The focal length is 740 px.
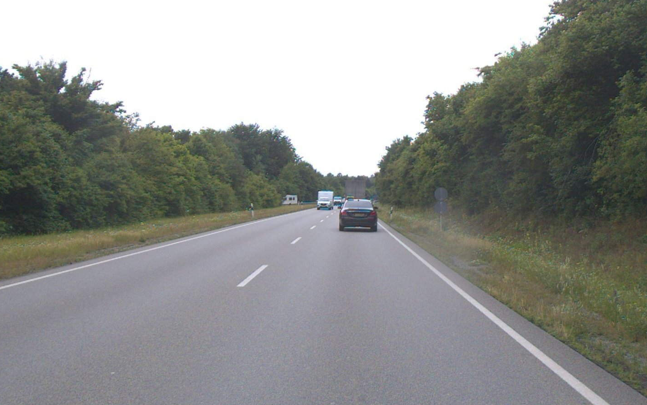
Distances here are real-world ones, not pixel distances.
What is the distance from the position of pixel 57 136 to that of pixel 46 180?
1226 cm

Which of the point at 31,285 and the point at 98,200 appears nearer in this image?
the point at 31,285

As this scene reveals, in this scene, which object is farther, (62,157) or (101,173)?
(101,173)

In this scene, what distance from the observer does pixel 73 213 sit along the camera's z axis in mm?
40826

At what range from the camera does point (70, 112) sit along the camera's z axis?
55.0 meters

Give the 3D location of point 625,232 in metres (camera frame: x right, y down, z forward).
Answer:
(8.09, 0.76, 19.38)

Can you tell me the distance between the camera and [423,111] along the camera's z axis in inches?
3076

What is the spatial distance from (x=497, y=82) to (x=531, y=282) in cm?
1983

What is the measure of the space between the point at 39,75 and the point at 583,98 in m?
42.4

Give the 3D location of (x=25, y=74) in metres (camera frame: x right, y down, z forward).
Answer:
(-21.78, -8.95, 55.04)

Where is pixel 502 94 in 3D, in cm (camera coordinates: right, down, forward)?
(807, -461, 3275)

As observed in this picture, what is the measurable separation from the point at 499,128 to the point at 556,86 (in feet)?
33.8

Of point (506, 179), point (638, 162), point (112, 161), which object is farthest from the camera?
point (112, 161)

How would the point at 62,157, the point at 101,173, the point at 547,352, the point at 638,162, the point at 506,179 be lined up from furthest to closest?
the point at 101,173, the point at 62,157, the point at 506,179, the point at 638,162, the point at 547,352

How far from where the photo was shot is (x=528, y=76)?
27421 millimetres

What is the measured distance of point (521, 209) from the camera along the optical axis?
30.1m

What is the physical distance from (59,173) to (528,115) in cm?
2546

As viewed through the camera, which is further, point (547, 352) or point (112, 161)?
point (112, 161)

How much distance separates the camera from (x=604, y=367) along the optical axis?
667 cm

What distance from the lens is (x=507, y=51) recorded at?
33.3 meters

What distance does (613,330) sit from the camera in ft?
28.8

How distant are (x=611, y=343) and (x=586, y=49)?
14093 millimetres

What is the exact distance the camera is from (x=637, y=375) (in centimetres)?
631
